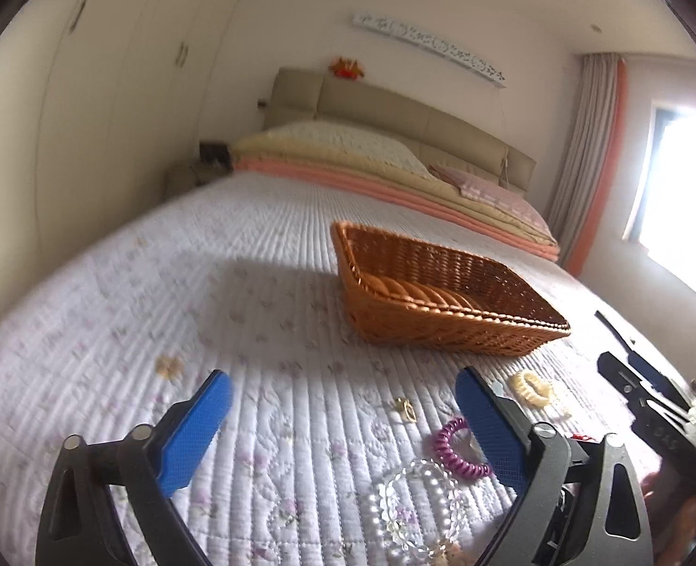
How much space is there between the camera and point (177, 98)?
116.8 centimetres

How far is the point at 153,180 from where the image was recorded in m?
1.248

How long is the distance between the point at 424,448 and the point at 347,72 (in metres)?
1.933

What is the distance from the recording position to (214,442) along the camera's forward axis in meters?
0.129

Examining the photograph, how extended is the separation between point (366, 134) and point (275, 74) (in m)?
0.919

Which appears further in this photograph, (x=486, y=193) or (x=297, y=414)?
(x=486, y=193)

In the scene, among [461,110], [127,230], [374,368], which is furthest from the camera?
[461,110]

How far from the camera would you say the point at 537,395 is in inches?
8.95

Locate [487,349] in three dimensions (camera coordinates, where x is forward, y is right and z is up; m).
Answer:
(0.280, 0.151, -0.071)

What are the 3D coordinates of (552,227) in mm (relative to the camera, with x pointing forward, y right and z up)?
(1944, 1728, 485)

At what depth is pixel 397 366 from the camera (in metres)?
0.237

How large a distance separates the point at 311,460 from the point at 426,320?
0.130 metres

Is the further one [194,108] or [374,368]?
[194,108]

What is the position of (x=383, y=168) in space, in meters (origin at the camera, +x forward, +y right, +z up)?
(1.122, 0.148, 0.477)

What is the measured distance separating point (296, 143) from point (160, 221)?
81.4cm

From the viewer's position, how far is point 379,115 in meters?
1.514

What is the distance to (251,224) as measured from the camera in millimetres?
455

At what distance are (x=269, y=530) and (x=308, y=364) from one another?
0.128 metres

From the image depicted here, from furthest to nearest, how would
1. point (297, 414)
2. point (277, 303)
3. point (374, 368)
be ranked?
point (277, 303) → point (374, 368) → point (297, 414)

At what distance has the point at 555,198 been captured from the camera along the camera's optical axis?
1.893m

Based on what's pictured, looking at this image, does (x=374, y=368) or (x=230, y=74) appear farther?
(x=230, y=74)

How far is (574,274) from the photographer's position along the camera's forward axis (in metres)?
1.714

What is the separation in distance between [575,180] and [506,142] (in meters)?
0.687
